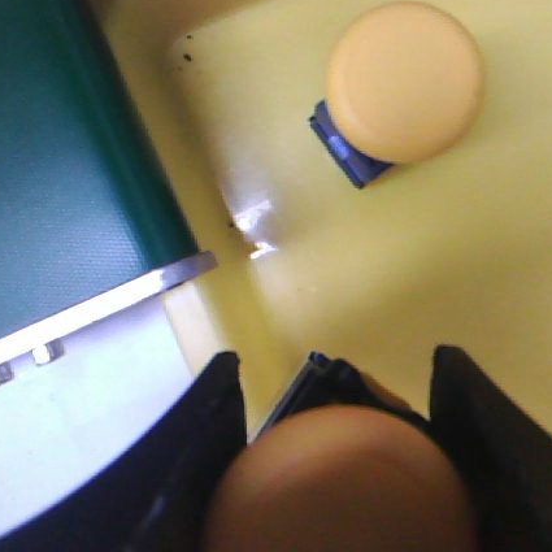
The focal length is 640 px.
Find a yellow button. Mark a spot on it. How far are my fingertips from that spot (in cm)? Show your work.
Where the fingertips would meet: pixel (351, 400), depth ≈ 11.7 cm
Yellow button: pixel (407, 65), depth ≈ 15.4 cm
Forward = object depth - fingertip depth = 15.4 - 11.7 = 3.7 cm
Right of the fingertips ≈ 1.4 cm
Down from the fingertips ≈ -7.0 cm
Total distance = √(forward² + right² + down²) = √(3.7² + 1.4² + (-7.0)²) = 8.0 cm
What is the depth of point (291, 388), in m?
0.119
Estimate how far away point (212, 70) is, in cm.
22.8
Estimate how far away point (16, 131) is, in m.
0.157
